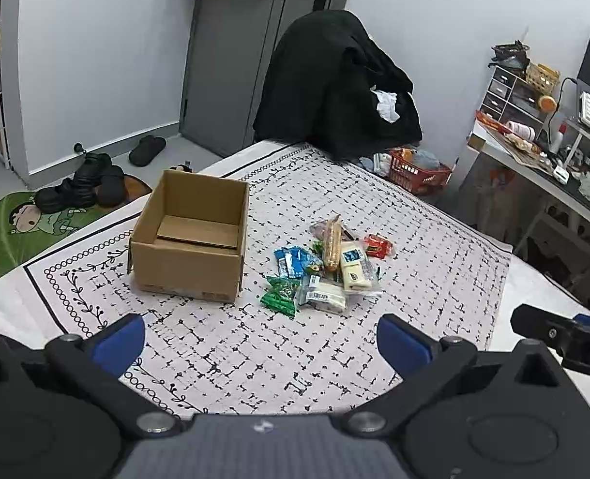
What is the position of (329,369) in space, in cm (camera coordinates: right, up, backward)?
(4.8, -17.2, -45.6)

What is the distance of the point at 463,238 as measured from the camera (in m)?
0.799

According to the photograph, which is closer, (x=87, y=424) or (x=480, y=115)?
(x=87, y=424)

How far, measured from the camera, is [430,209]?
2.837ft

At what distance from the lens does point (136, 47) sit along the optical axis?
52.61 inches

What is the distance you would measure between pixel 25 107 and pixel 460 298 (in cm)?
153.0

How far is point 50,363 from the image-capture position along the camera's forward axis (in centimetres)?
7.4

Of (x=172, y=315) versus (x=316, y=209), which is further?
(x=316, y=209)

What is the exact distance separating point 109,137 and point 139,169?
0.220 meters

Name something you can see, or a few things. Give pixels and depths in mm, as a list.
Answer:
- red basket (418, 172): 900 mm
- red packet (378, 246): 669 mm
- long biscuit pack (332, 245): 599 mm
- green packet (281, 295): 529 mm
- white cloth (435, 247): 743 mm
- open cardboard box (190, 237): 601 mm

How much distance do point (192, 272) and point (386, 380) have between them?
0.303 meters

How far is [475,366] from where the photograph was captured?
0.085 meters

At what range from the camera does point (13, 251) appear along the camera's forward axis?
956mm

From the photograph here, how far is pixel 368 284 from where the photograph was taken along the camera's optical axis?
537 mm

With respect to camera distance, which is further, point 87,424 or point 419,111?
point 419,111

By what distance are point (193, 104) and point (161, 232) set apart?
140.6cm

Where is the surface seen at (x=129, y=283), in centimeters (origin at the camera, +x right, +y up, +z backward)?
(-24.7, -6.8, -50.0)

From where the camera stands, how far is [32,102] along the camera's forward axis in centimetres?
104.4
